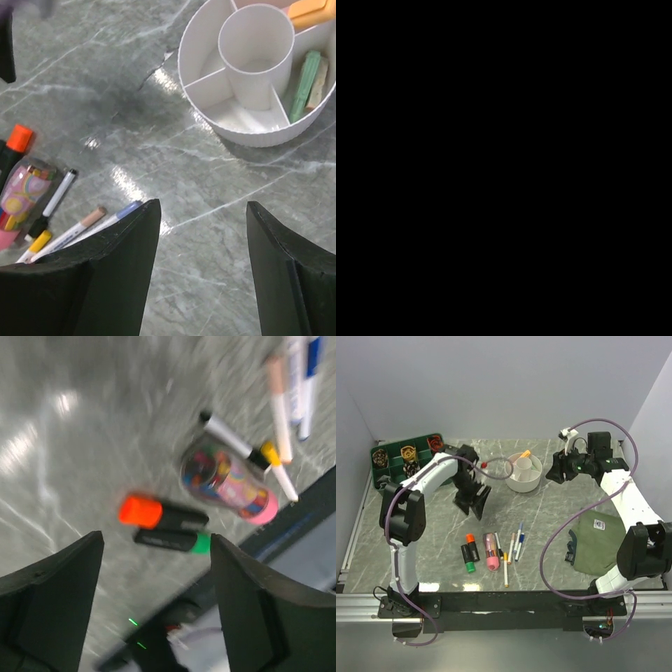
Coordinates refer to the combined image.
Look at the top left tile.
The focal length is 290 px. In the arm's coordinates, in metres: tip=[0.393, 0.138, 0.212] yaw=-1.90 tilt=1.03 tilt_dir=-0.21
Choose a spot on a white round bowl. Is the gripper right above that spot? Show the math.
White round bowl: at (266, 135)
Spot straight below the gripper: (241, 211)
Error right in the picture ≈ 0.031 m
Error up in the picture ≈ 0.066 m
Picture right, in the arm's axes = (cos(yaw), sin(yaw)) = (cos(-1.90), sin(-1.90)) = (-0.323, -0.946)
Picture up, in the arm's axes = (-sin(yaw), cos(yaw)) = (0.946, -0.323)
Move = error right · picture right + error up · picture up = 0.031 · (-0.323, -0.946) + 0.066 · (0.946, -0.323) = (0.052, -0.051) m
Target = tip + move = (0.393, 0.138) + (0.052, -0.051) = (0.445, 0.087) m
Distance to move = √(0.052² + (-0.051)²) = 0.073 m
Lined up (within 0.02 m)? 0.073 ≥ 0.02, so no
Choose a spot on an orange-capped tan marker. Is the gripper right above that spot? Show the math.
Orange-capped tan marker: at (311, 9)
Spot straight below the gripper: (241, 211)
Error right in the picture ≈ 0.072 m
Error up in the picture ≈ 0.167 m
Picture right, in the arm's axes = (cos(yaw), sin(yaw)) = (cos(-1.90), sin(-1.90)) = (-0.323, -0.946)
Picture up, in the arm's axes = (-sin(yaw), cos(yaw)) = (0.946, -0.323)
Move = error right · picture right + error up · picture up = 0.072 · (-0.323, -0.946) + 0.167 · (0.946, -0.323) = (0.135, -0.122) m
Target = tip + move = (0.393, 0.138) + (0.135, -0.122) = (0.528, 0.016) m
Distance to move = √(0.135² + (-0.122)²) = 0.182 m
Lined up (within 0.02 m)? 0.182 ≥ 0.02, so no
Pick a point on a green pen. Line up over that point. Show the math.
Green pen: at (304, 84)
Spot straight below the gripper: (241, 211)
Error right in the picture ≈ 0.070 m
Error up in the picture ≈ 0.123 m
Picture right, in the arm's axes = (cos(yaw), sin(yaw)) = (cos(-1.90), sin(-1.90)) = (-0.323, -0.946)
Picture up, in the arm's axes = (-sin(yaw), cos(yaw)) = (0.946, -0.323)
Move = error right · picture right + error up · picture up = 0.070 · (-0.323, -0.946) + 0.123 · (0.946, -0.323) = (0.094, -0.106) m
Target = tip + move = (0.393, 0.138) + (0.094, -0.106) = (0.487, 0.032) m
Distance to move = √(0.094² + (-0.106)²) = 0.142 m
Lined up before the move (within 0.02 m)? 0.142 ≥ 0.02, so no
